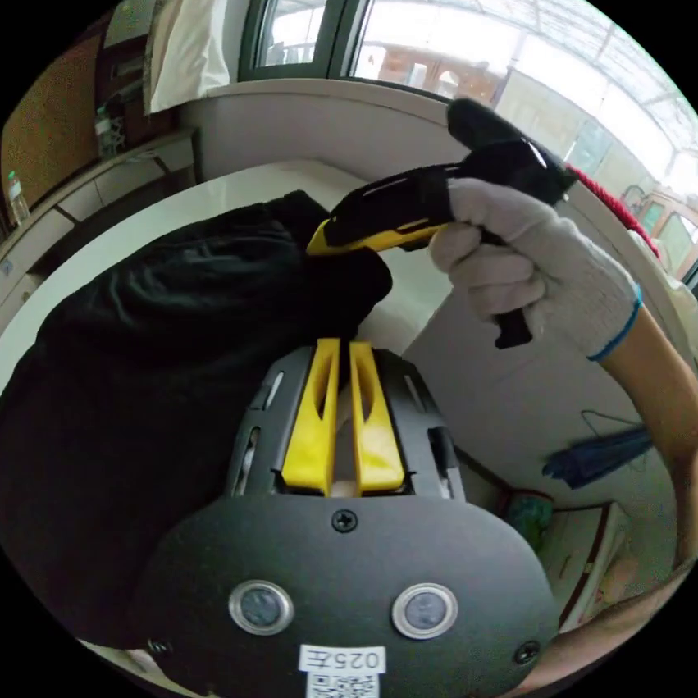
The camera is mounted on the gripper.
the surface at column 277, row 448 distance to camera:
6.8 cm.
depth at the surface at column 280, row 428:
7.4 cm.
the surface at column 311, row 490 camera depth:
6.1 cm.
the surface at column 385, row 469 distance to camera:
6.4 cm.
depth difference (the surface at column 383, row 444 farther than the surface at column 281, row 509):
2.4 cm.
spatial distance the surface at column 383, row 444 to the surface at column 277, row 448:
3.4 cm.
